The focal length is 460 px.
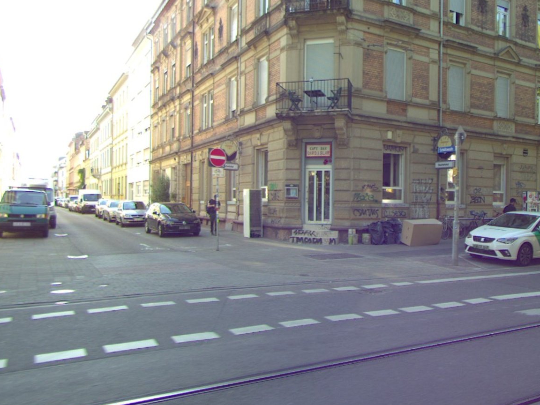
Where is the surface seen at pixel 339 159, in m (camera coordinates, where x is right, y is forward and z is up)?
(2.65, 17.30, 1.56)

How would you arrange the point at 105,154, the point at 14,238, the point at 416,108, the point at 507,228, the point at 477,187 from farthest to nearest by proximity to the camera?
the point at 105,154 > the point at 477,187 > the point at 416,108 > the point at 14,238 > the point at 507,228

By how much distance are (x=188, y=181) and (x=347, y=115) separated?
1467 cm

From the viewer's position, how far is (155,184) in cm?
3351

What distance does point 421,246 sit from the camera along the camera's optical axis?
49.5 feet

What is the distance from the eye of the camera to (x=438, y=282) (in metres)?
8.89

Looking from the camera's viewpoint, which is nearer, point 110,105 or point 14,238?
point 14,238

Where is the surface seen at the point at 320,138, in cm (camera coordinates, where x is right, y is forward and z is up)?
(197, 1777, 239)

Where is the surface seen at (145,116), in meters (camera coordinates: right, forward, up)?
(-11.05, 41.96, 7.36)

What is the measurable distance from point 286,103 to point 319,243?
5.50 metres

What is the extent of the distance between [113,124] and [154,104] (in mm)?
24363

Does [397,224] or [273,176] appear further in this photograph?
[273,176]

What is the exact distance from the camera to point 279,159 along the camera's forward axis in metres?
18.2

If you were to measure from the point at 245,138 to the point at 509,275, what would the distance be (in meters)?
13.7

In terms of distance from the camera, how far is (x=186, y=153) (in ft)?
98.4

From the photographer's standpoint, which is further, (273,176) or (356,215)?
(273,176)

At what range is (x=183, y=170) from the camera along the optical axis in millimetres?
31561

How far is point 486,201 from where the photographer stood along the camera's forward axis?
829 inches

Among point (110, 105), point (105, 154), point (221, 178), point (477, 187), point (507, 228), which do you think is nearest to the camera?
point (507, 228)

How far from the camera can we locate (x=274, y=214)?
1855 centimetres

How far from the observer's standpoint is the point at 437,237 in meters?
17.9

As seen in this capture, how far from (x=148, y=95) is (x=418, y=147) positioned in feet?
91.2

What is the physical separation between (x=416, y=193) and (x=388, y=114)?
341 cm
